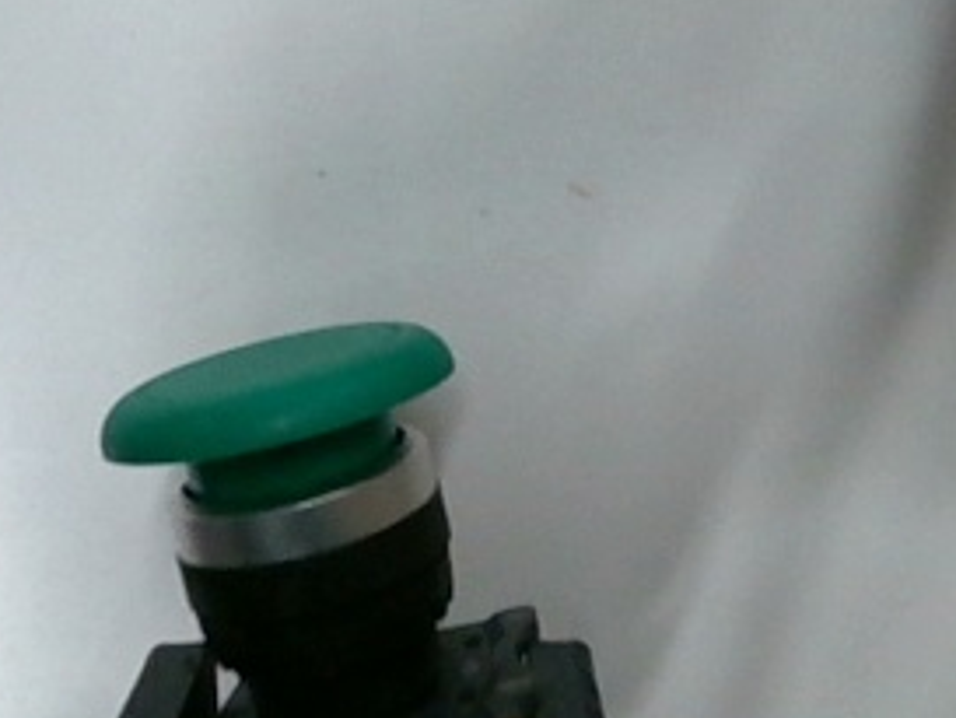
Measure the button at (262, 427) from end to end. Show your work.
Actual span ≈ 3.5 cm
Edge pixels: (139, 465), (454, 369)
Span in the image = sqrt((454 - 139)^2 + (465 - 369)^2) = 329 px
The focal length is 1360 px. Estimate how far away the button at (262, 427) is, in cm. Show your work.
Distance = focal length * actual span / span in the image = 1360 * 3.5 / 329 = 14.5 cm
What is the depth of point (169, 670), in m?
0.147
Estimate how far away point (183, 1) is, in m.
0.164
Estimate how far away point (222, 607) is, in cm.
14.1
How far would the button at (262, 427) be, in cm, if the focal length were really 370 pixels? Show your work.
Distance = focal length * actual span / span in the image = 370 * 3.5 / 329 = 3.9 cm
